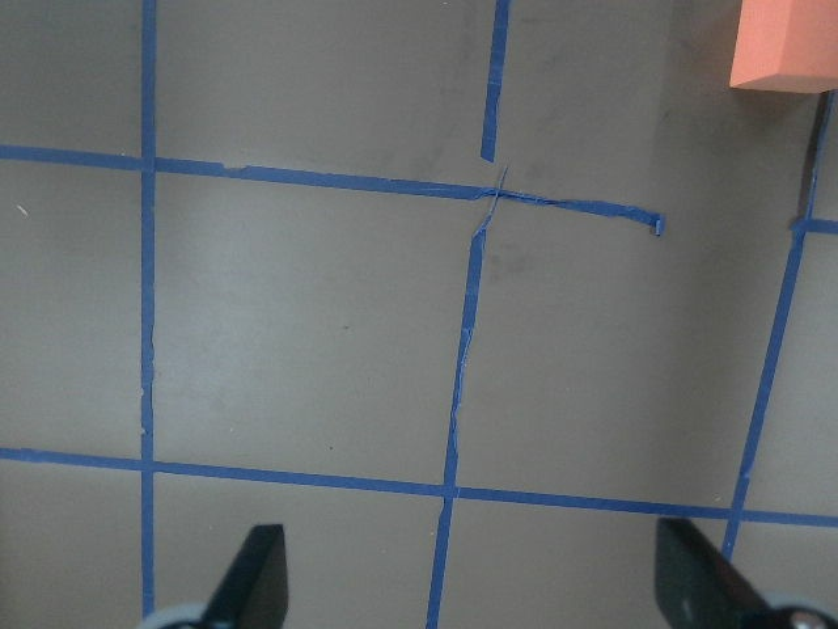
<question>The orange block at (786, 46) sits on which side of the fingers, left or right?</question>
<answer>Right</answer>
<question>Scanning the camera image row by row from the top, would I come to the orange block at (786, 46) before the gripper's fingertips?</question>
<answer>Yes</answer>
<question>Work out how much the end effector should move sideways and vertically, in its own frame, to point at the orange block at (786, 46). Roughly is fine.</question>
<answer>Right 21 centimetres, up 20 centimetres</answer>
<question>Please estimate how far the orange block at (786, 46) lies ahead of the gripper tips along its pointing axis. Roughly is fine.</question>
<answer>24 centimetres</answer>
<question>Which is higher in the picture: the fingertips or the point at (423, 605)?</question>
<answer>The fingertips</answer>
